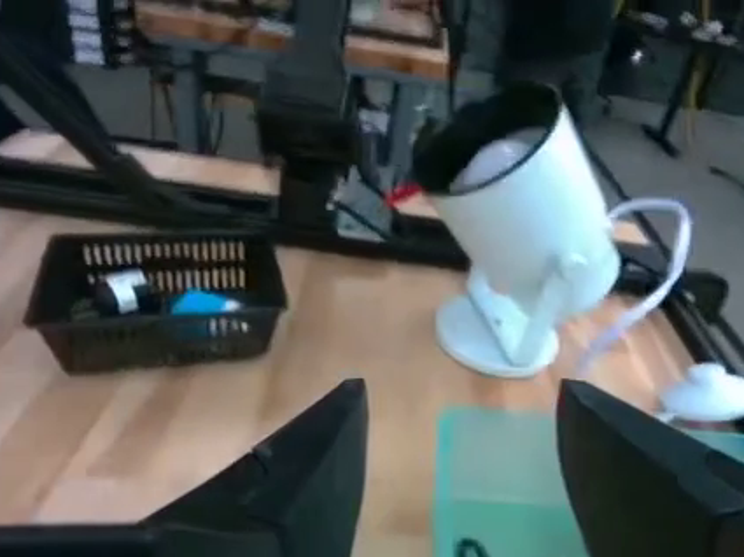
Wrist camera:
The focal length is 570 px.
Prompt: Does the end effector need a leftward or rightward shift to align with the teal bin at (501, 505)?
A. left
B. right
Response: B. right

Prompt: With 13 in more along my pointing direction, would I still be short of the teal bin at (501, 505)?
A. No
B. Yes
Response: A. No

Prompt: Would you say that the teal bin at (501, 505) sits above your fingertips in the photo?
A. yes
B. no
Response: B. no

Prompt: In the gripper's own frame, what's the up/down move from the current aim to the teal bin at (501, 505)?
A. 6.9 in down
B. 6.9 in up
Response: A. 6.9 in down

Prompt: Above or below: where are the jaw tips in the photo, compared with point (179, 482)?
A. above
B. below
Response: A. above

